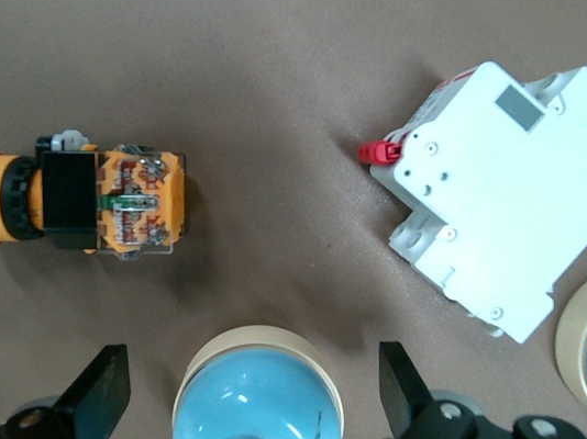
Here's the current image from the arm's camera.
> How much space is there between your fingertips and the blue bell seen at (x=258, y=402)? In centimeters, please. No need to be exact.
3 cm
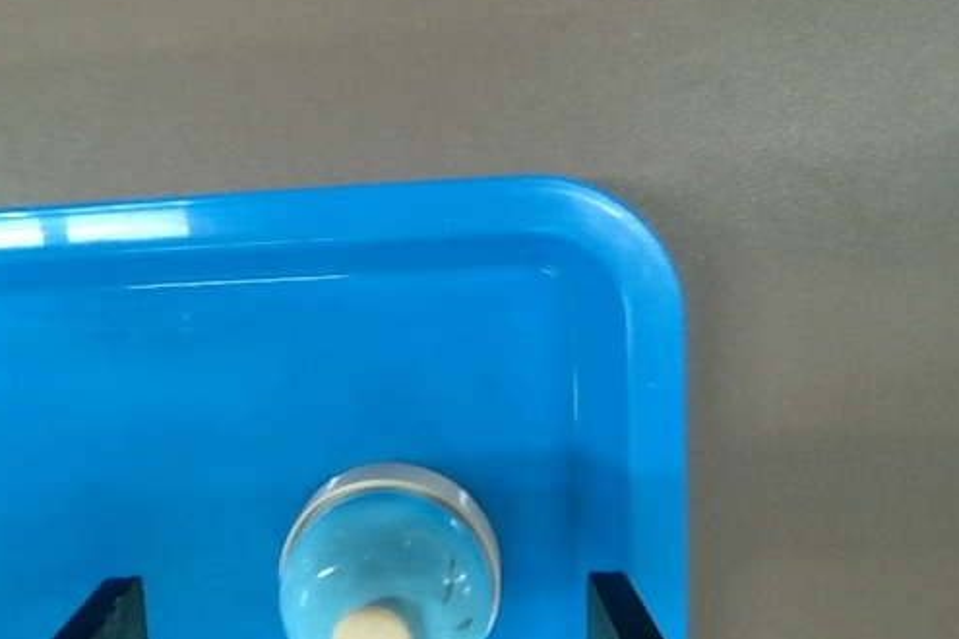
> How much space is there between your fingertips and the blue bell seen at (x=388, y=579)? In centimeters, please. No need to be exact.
3 cm
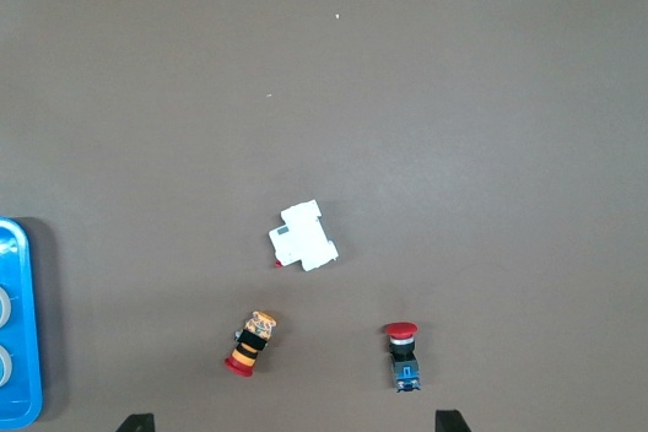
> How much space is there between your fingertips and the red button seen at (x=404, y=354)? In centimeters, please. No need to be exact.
43 cm
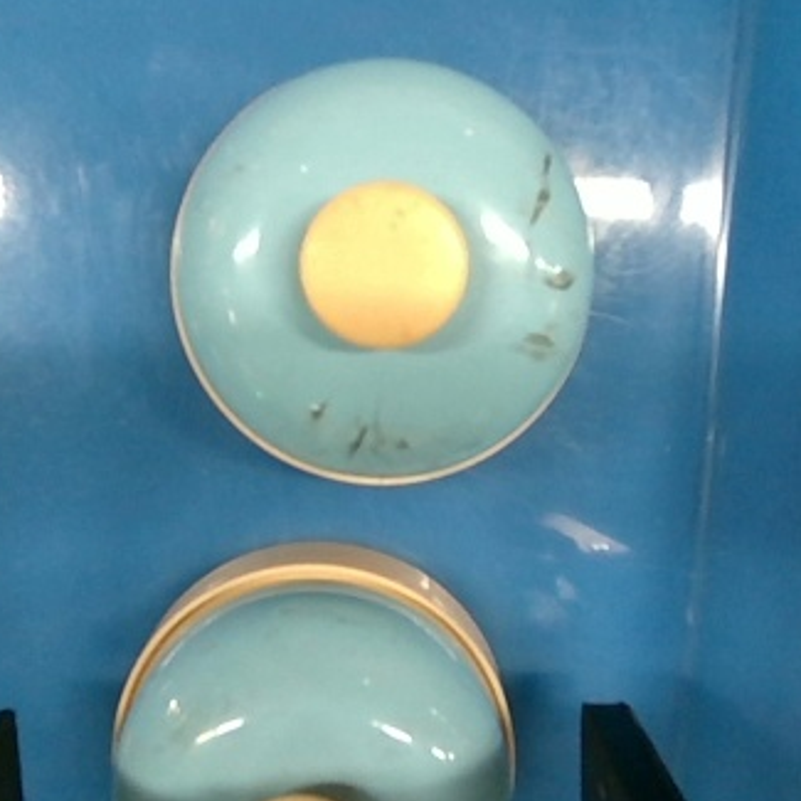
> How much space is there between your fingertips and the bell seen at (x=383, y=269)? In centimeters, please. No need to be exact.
9 cm
